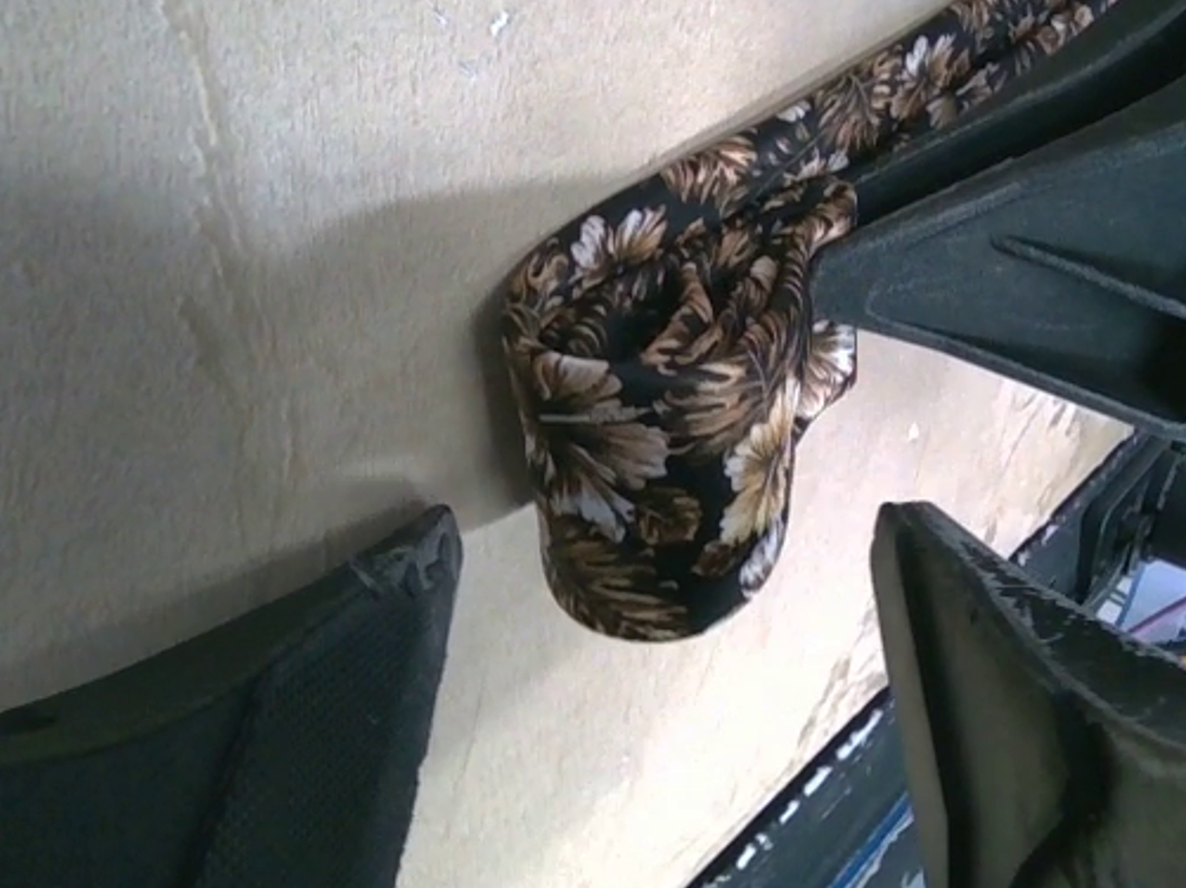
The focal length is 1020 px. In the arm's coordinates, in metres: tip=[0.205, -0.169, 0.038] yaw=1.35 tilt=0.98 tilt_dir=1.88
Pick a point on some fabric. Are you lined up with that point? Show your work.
Fabric: pixel (678, 368)
Spot straight below the gripper: (686, 527)
Error right in the image: about 0.001 m
Error up in the image: about 0.025 m
Image right, in the arm's axes = (cos(yaw), sin(yaw)) = (cos(1.35), sin(1.35)) = (0.219, 0.976)
Image up, in the arm's axes = (-sin(yaw), cos(yaw)) = (-0.976, 0.219)
Move = error right * image right + error up * image up = 0.001 * (0.219, 0.976) + 0.025 * (-0.976, 0.219) = (-0.024, 0.006) m
Goal = tip + move = (0.205, -0.169) + (-0.024, 0.006) = (0.181, -0.163) m
Length of the move = sqrt((-0.024)^2 + 0.006^2) = 0.025 m
Lined up (within 0.02 m)? 0.025 >= 0.02, so no
